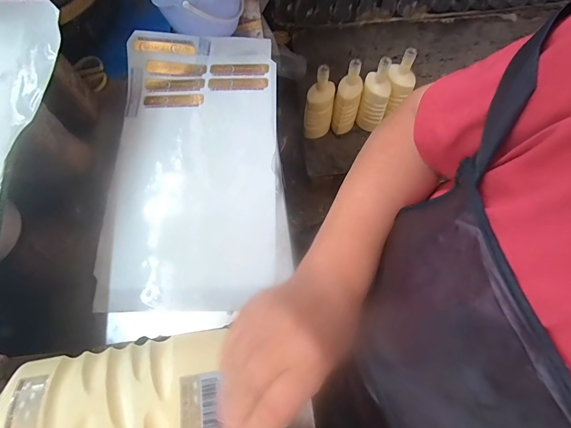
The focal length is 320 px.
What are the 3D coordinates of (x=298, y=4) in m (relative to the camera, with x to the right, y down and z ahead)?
(0.047, -0.778, 1.194)

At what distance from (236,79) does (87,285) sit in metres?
0.364

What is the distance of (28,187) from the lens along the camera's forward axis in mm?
453

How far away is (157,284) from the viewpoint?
0.418 m

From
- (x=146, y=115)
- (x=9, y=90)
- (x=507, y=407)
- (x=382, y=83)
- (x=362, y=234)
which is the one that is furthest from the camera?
(x=382, y=83)

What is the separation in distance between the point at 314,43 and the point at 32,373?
1231 millimetres

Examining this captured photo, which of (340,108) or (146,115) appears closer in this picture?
(146,115)

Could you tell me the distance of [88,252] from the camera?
1.441 feet

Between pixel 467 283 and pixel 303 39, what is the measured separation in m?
1.185

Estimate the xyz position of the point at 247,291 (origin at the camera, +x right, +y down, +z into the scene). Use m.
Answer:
(-0.049, 0.099, 0.415)

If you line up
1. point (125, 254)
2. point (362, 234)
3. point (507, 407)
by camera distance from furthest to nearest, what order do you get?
point (125, 254) > point (362, 234) > point (507, 407)

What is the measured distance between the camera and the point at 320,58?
47.60 inches

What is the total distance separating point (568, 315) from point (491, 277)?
3.8 centimetres

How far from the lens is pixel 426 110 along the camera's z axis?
0.267m

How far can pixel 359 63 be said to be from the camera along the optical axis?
0.854 meters

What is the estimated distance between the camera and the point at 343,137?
1.070 meters

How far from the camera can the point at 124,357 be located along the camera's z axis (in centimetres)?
27.7

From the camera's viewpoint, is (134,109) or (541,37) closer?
(541,37)

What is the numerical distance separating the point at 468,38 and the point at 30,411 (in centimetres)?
153.3

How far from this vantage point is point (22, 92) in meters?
0.362

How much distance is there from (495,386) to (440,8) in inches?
58.10

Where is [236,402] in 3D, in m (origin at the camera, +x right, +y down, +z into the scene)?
(-0.032, 0.126, 0.216)

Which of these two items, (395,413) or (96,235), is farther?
(96,235)
